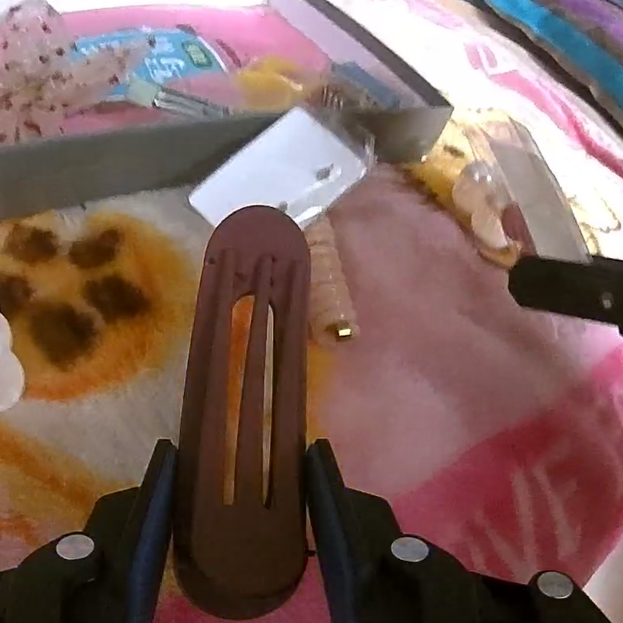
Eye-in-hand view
(1) Is the brown oblong clip seen at (242, 552)'s width bigger than 6.2 centimeters?
Solution: Nope
